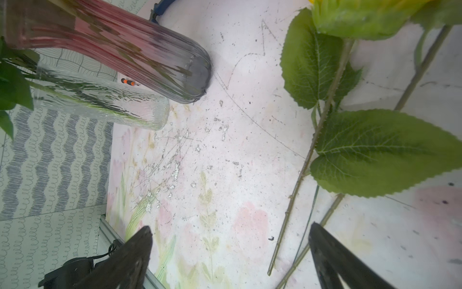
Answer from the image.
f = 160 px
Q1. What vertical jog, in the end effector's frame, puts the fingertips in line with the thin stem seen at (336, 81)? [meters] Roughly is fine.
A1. 0.07 meters up.

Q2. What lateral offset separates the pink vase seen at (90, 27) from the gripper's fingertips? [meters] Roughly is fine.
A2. 0.15 meters left.

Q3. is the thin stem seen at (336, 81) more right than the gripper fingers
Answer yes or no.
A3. Yes.

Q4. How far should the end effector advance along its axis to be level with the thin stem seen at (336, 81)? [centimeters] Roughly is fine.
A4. 9 centimeters.

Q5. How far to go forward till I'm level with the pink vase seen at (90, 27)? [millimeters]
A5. 143 millimeters.

